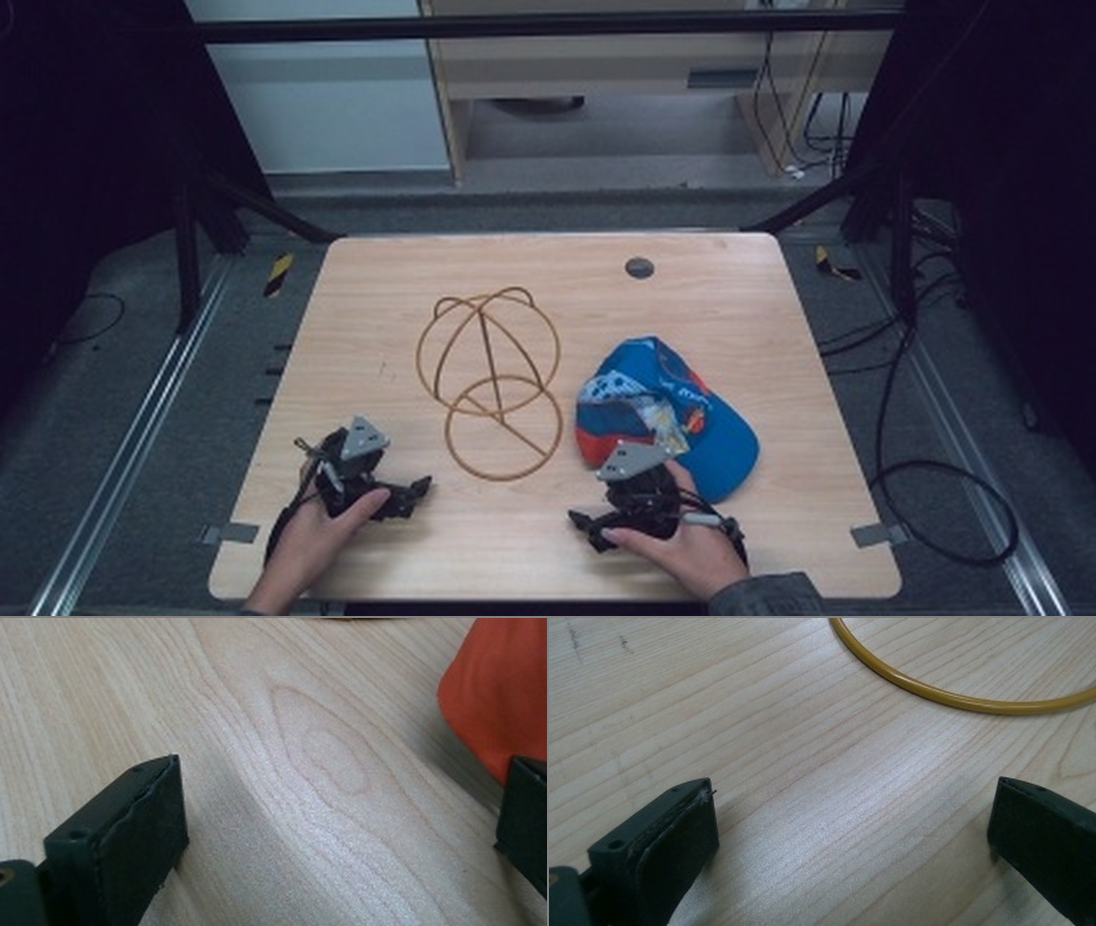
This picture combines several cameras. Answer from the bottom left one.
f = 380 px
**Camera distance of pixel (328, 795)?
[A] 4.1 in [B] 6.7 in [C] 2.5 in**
[A]

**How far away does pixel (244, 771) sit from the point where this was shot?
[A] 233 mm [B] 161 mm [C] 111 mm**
[C]

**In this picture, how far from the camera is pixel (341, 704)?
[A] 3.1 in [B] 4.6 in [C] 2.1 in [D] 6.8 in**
[B]

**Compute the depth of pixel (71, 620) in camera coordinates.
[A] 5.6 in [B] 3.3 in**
[A]

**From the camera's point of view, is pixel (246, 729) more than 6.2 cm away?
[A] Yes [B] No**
[A]

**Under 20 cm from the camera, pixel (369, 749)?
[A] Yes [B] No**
[A]

